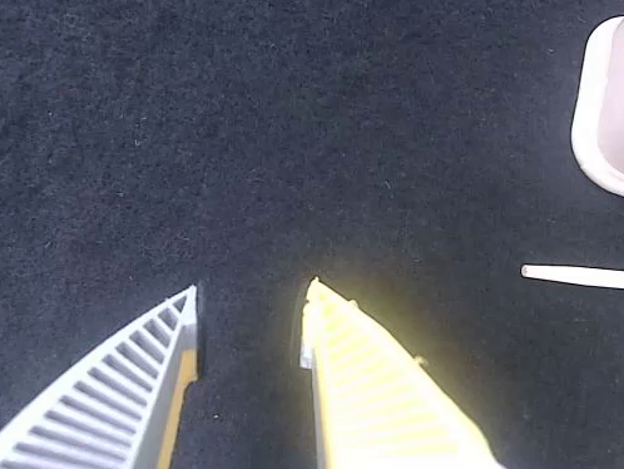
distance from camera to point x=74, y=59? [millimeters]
180 millimeters

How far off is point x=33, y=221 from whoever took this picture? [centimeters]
16.5 centimeters

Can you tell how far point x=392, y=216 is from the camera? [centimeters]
18.4 centimeters

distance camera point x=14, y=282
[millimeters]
159 millimeters

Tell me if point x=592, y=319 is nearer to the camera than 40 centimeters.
yes

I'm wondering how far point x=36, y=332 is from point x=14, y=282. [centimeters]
1.6 centimeters

